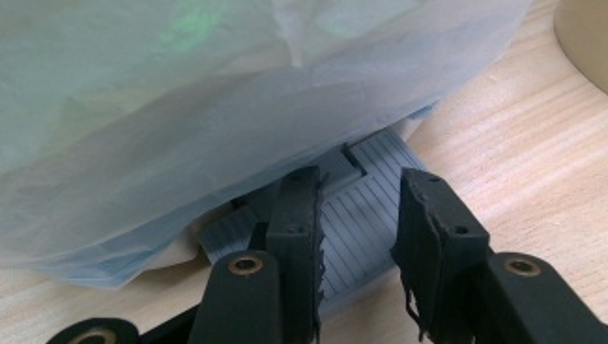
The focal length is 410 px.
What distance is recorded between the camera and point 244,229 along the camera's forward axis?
9.8 centimetres

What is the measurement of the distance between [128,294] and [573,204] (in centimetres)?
14.1

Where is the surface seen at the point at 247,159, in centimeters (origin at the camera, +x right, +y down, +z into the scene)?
(-1.0, -0.2, 7.4)

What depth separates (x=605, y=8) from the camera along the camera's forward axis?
142 millimetres

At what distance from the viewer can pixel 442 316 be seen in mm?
72

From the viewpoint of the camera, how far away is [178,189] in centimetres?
7.0

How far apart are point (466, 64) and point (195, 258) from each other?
83 millimetres

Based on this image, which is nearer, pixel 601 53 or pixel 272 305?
pixel 272 305

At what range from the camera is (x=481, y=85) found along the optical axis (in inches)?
6.46

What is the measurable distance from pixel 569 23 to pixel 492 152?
7.4 centimetres

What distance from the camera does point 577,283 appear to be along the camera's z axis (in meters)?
0.110

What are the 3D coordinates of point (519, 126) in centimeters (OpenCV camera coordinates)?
(8.1, -1.7, 14.9)

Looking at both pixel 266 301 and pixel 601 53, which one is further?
pixel 601 53

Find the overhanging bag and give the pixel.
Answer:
[165, 83]

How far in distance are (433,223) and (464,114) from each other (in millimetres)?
94

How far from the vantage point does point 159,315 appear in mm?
109

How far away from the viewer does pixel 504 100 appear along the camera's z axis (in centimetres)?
15.8

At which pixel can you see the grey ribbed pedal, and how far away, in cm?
(352, 232), 9.8 cm

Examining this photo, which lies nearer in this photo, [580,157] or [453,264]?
[453,264]
